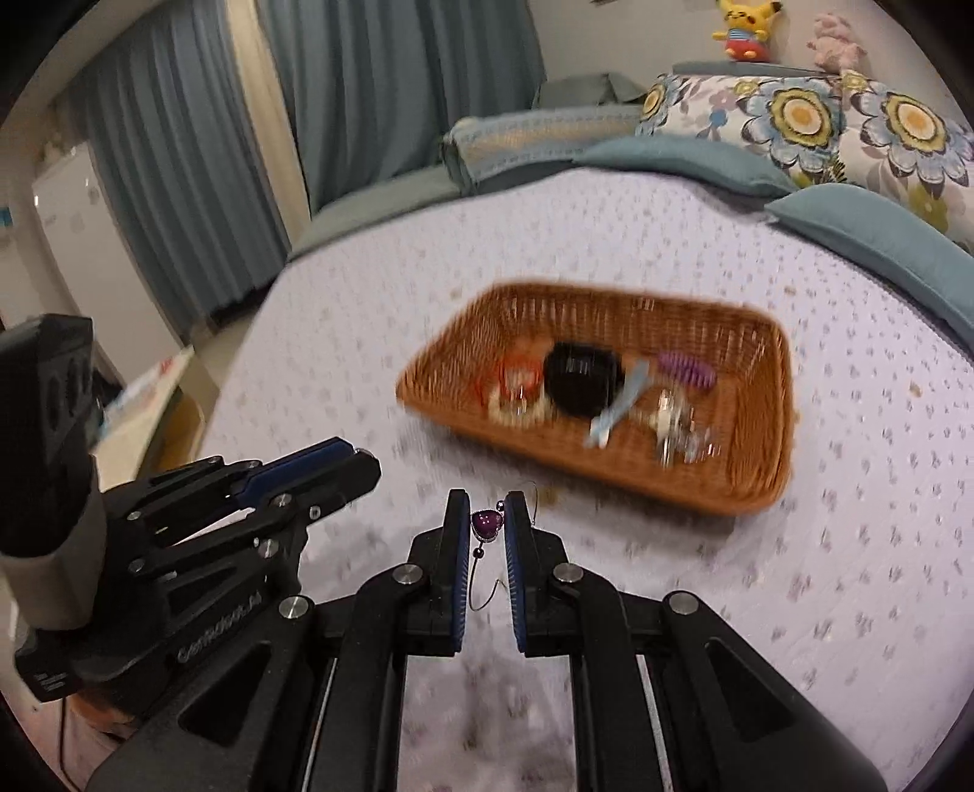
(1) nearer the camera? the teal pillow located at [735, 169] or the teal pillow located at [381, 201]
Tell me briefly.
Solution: Should be the teal pillow located at [735, 169].
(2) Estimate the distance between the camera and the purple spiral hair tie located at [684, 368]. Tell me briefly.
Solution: 26.4 centimeters.
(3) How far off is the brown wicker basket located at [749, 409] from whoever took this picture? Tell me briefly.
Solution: Approximately 22.9 centimeters.
